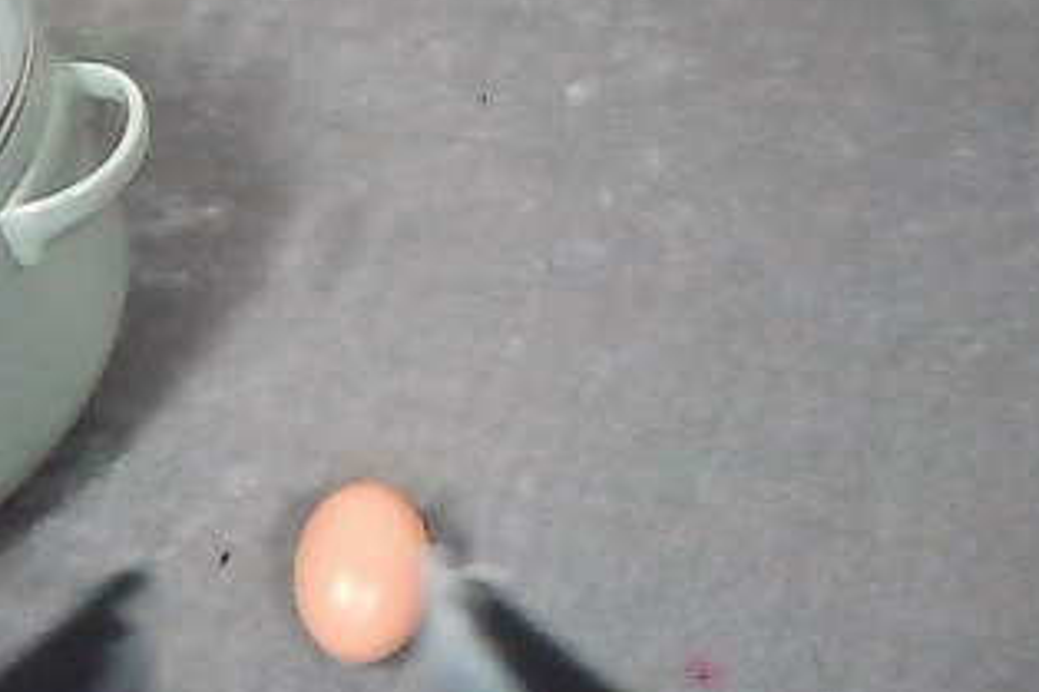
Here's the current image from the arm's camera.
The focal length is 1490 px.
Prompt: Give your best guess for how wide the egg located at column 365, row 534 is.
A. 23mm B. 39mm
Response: B

